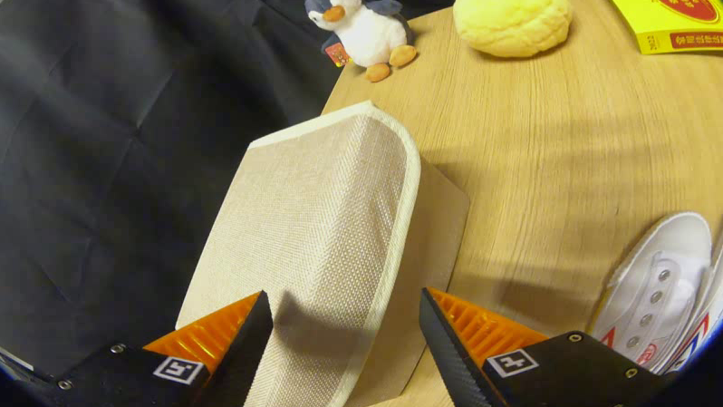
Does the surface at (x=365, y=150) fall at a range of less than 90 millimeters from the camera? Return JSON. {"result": false}
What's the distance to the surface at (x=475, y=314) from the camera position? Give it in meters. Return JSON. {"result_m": 0.122}
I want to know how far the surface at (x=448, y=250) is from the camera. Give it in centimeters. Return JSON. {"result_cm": 27.0}
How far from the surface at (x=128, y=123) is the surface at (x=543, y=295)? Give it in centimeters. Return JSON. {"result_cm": 92.3}
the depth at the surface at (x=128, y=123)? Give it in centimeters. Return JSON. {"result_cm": 58.5}
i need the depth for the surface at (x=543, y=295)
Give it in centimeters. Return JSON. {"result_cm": 22.2}
